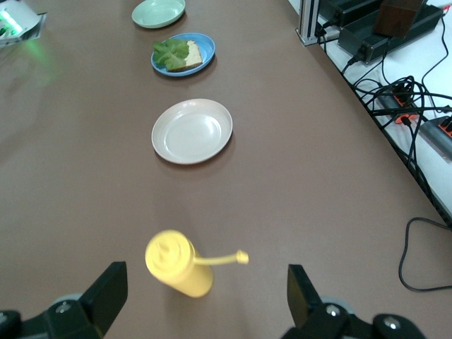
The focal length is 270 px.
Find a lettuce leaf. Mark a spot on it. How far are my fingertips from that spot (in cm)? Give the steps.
Where the fingertips would meet: pixel (209, 270), depth ≈ 16.4 cm
Lettuce leaf: pixel (170, 52), depth ≈ 80.3 cm
Forward = object depth − fingertip depth = 80.3 − 16.4 = 63.9 cm
Right of the fingertips ≈ -15.8 cm
Down from the fingertips ≈ -40.8 cm
Distance = √(forward² + right² + down²) = √(63.9² + (-15.8)² + (-40.8)²) = 77.4 cm
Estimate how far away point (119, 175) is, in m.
0.640
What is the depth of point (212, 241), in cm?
52.3
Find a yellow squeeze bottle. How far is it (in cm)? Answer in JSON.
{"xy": [174, 263], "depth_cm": 33.9}
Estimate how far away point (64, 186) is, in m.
0.645
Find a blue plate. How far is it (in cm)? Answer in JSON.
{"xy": [206, 45], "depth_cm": 84.4}
